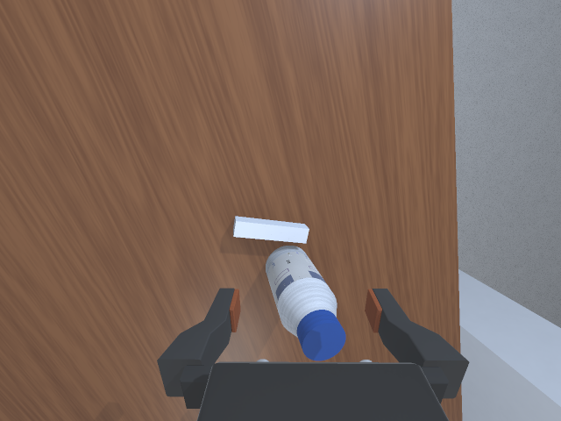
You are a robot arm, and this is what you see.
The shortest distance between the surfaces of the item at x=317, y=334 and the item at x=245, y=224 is 9 millimetres.
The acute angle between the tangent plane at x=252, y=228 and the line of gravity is 90°.
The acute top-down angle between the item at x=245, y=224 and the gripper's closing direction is 11°.
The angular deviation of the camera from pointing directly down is 21°.
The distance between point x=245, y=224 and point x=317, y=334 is 105 millimetres.
